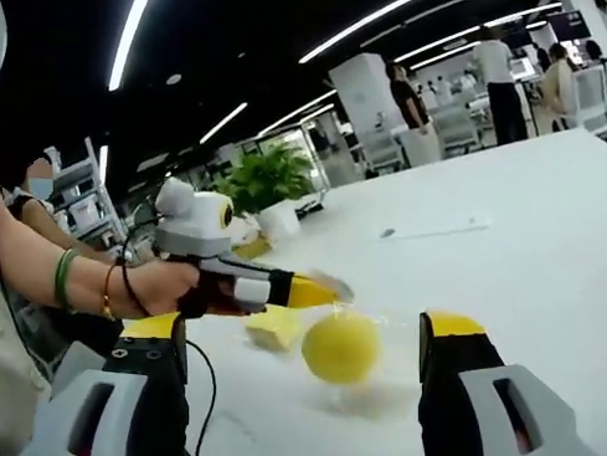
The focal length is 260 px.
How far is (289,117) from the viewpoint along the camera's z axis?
5.265m

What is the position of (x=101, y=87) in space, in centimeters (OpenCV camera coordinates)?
(-245.2, -160.7, 209.9)

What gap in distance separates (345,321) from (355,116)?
5.478 m

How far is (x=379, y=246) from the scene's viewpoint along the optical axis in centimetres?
57.7

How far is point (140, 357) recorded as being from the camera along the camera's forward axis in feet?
0.235

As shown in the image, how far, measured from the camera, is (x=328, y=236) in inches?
30.70

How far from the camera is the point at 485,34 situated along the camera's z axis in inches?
67.97

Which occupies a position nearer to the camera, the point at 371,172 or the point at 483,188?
the point at 483,188

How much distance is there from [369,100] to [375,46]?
1466mm

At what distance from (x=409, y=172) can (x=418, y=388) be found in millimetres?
974

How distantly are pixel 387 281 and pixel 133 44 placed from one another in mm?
2777

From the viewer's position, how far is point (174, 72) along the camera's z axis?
2.789m

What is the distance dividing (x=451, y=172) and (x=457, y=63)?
19.007 feet

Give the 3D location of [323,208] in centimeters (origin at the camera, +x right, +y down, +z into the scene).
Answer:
(8.4, -8.4, 110.7)

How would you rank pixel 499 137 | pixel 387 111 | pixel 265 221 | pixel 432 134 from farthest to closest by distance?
pixel 387 111 → pixel 432 134 → pixel 499 137 → pixel 265 221

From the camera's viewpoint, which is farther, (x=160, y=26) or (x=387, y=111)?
(x=387, y=111)

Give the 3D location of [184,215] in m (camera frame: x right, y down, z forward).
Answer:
(-0.113, -0.010, 0.231)

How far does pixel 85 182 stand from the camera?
7.058ft

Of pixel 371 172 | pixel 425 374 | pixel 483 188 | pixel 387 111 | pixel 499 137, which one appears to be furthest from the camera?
pixel 387 111

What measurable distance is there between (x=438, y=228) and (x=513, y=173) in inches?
12.47

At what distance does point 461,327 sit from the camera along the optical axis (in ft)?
0.268

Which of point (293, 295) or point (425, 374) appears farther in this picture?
point (293, 295)

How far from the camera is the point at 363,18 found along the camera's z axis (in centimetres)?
297.1
